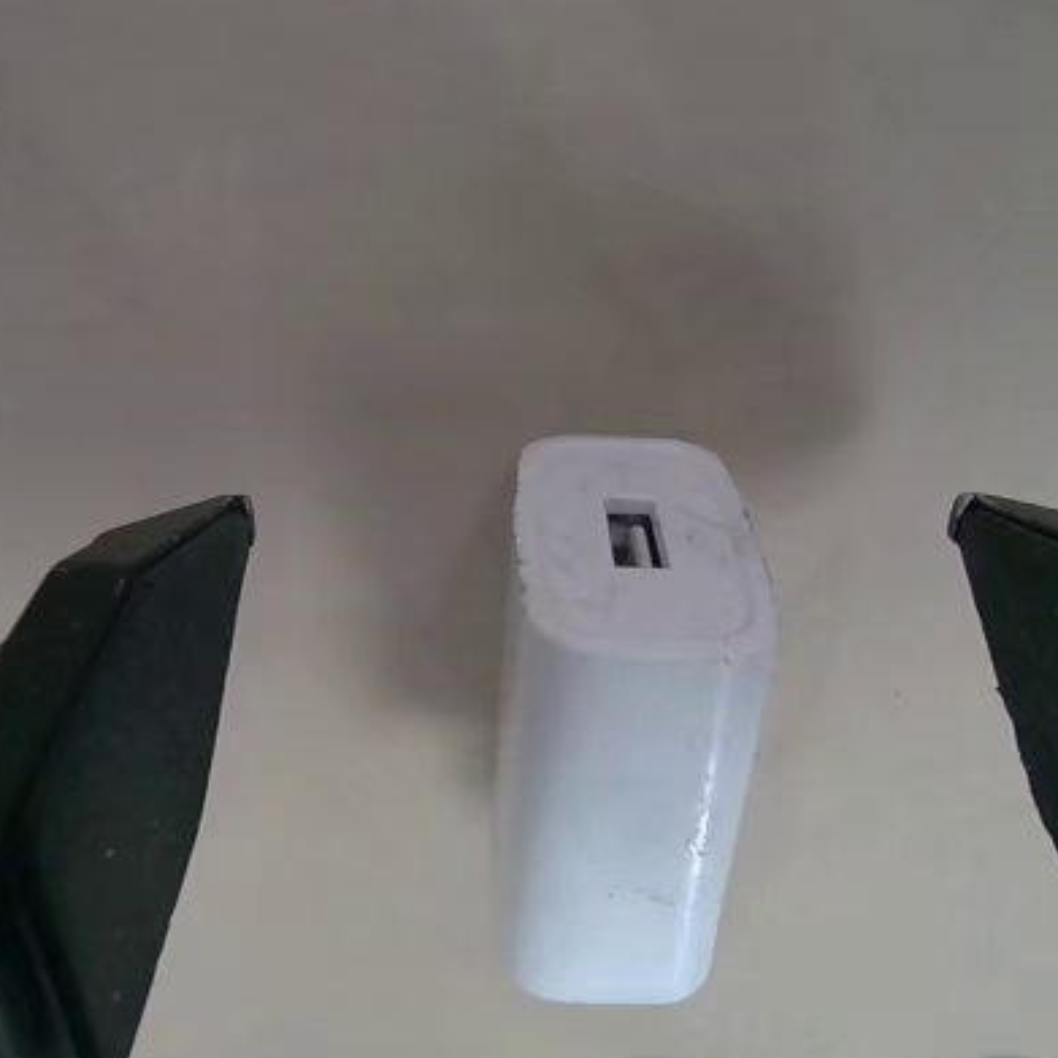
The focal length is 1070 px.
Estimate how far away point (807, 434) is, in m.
0.110
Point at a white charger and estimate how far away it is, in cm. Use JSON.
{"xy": [629, 723], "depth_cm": 8.8}
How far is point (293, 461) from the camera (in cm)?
11.0
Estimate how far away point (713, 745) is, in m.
0.089
